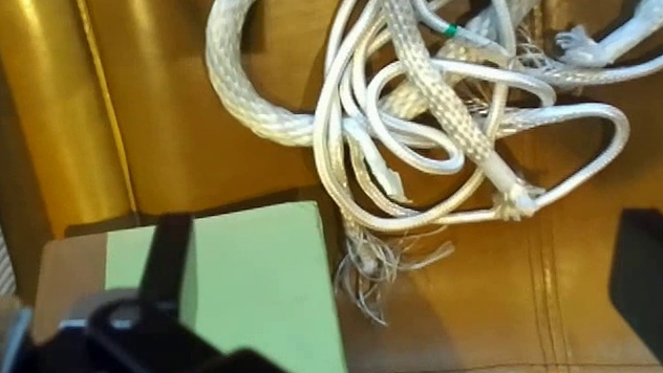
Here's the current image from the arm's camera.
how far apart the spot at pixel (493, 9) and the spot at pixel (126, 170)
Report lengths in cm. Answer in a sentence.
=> A straight line from the spot at pixel (493, 9) to the spot at pixel (126, 170) would be 20.5 cm long.
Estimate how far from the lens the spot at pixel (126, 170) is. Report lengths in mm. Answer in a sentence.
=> From where the picture was taken, the spot at pixel (126, 170) is about 407 mm away.
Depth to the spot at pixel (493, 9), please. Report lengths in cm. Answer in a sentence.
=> Seen from the camera, the spot at pixel (493, 9) lies at a depth of 36.9 cm.
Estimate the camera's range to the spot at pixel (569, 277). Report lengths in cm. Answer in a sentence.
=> Looking through the camera, the spot at pixel (569, 277) is about 41.4 cm away.
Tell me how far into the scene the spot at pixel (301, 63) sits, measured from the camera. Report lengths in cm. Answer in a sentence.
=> In camera coordinates, the spot at pixel (301, 63) has a depth of 38.6 cm.
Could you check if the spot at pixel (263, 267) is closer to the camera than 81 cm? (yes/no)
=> yes
